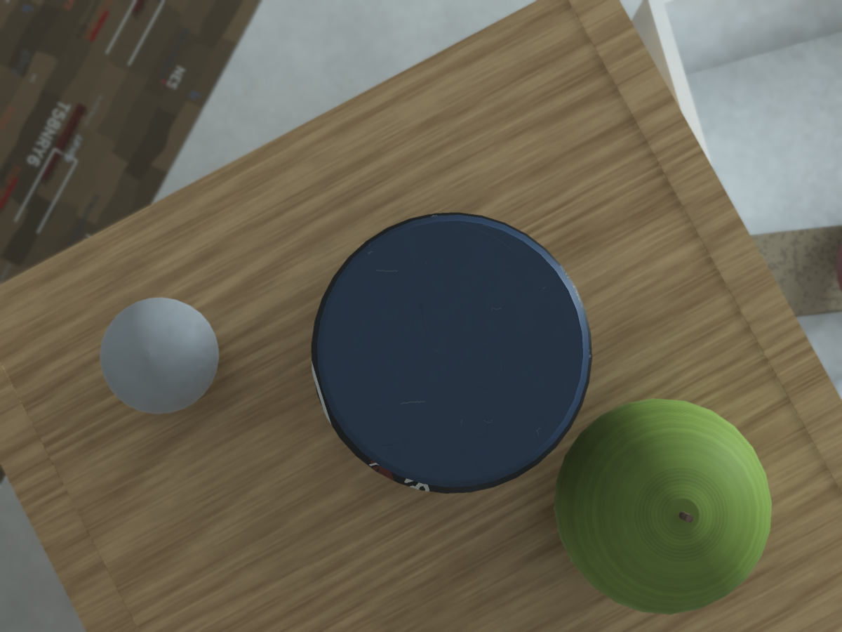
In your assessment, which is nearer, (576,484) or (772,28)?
(576,484)

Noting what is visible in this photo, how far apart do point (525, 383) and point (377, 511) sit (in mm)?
134

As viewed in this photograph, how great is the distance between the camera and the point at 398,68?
0.881 metres

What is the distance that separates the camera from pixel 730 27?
76.3cm

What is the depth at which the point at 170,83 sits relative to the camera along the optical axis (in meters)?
1.685

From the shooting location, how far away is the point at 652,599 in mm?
399

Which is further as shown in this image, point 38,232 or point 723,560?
point 38,232

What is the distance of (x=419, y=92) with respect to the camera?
0.467 metres

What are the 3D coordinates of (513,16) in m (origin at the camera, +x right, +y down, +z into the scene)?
(0.037, -0.118, 0.468)

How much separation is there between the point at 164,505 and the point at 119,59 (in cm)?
134.5

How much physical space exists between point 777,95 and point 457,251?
0.603 metres

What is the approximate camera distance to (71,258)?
463 millimetres

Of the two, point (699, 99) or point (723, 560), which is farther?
point (699, 99)

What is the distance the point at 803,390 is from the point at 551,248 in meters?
0.111

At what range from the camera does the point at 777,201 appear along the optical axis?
2.860 ft

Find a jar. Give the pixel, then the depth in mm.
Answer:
(451,352), 345 mm

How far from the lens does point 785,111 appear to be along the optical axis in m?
0.876

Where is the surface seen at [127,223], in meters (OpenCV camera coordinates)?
(-0.114, -0.036, 0.464)
